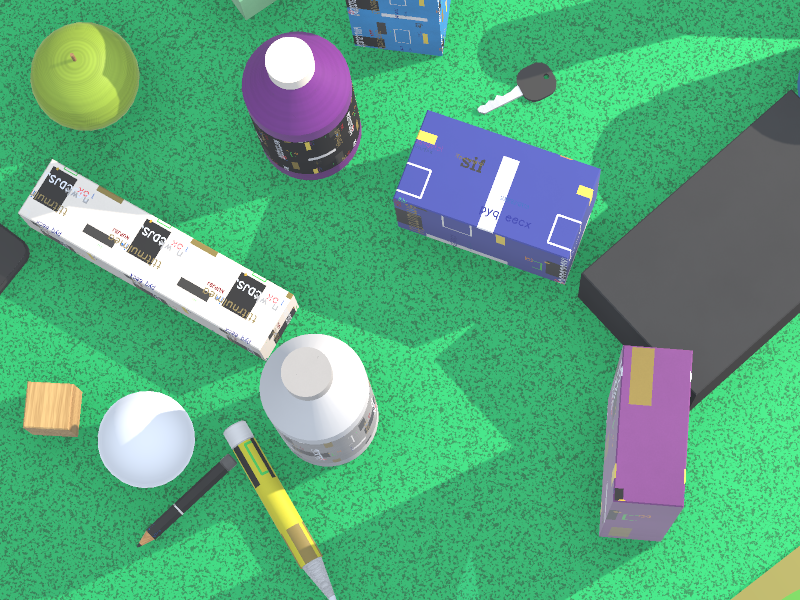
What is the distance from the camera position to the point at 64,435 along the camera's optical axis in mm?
1358

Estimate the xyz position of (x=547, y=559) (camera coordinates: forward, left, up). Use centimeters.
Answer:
(132.8, -9.6, -16.9)

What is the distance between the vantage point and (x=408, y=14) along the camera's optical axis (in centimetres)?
133.9

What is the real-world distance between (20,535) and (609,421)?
1.296 ft

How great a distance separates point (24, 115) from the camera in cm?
141.5

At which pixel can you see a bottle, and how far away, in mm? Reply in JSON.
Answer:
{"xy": [302, 105], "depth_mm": 1282}

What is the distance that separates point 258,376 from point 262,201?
12.1 centimetres

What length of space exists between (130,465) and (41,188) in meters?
0.202

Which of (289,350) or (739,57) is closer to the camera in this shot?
(289,350)

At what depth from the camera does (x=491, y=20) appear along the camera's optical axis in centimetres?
141.4

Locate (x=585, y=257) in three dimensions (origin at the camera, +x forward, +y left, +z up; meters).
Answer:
(1.372, -0.125, 0.029)

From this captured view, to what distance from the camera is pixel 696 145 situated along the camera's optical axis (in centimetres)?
138.6

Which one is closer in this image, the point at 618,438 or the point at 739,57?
the point at 618,438

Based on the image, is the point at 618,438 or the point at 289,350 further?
the point at 289,350

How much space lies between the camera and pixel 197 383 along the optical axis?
53.80 inches

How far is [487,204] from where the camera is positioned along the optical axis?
4.300ft

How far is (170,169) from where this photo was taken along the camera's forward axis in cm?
140.1

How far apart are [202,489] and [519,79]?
35.2cm

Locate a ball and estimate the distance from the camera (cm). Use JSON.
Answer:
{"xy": [146, 439], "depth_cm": 129.7}
